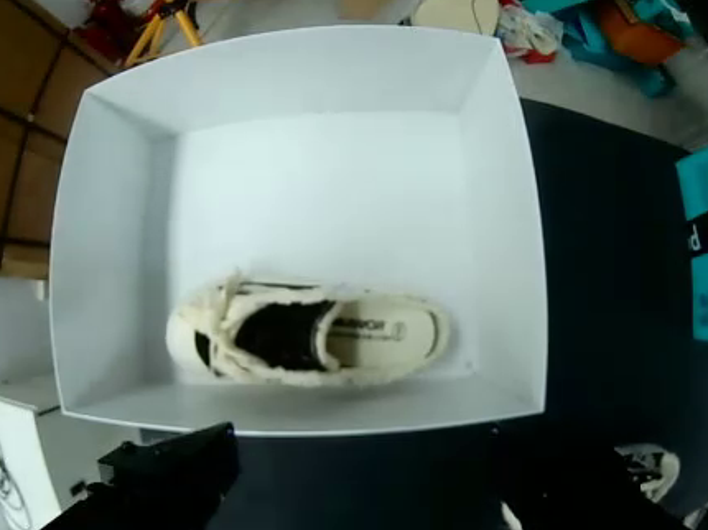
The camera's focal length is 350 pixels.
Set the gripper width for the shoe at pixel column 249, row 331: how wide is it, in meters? 0.073 m
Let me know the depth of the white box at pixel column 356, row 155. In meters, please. 0.339 m
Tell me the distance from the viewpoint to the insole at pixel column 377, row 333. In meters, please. 0.313 m
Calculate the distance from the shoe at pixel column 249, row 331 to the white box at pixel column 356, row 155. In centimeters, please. 20.8 cm
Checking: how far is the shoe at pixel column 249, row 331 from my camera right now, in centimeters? 28.2 cm
